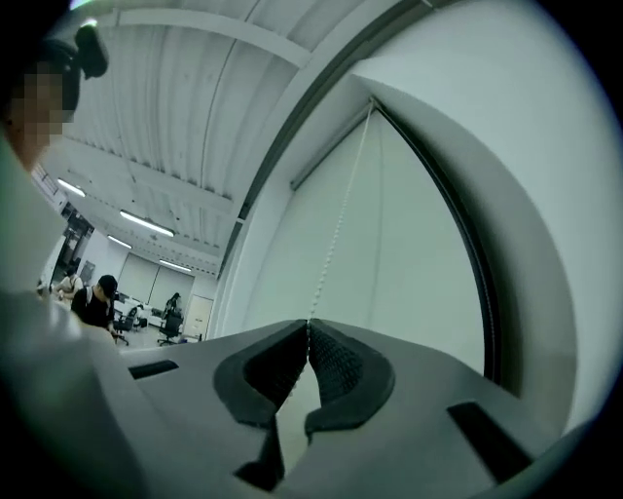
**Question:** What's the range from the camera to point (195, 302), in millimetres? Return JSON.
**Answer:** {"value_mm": 4479}

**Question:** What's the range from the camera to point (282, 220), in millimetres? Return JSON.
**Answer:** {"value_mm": 909}

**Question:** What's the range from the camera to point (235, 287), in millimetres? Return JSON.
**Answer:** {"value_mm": 632}

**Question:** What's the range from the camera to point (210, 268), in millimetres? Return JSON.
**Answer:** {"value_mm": 4838}

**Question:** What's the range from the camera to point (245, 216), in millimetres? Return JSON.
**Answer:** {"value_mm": 1799}

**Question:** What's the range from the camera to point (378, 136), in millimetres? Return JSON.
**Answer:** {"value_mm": 456}

